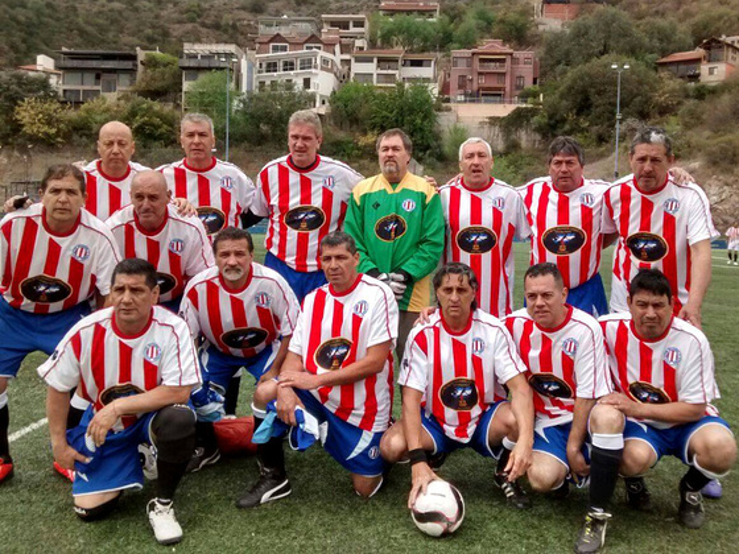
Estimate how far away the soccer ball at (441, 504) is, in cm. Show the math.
Opposite edges: (437, 478), (437, 537)
Real span ≈ 27.2 cm
Span in the image = 537 - 478 = 59 px
Focal length ≈ 640 px
Distance from the camera = focal length × real span / span in the image = 640 × 27.2 / 59 = 295.1 cm
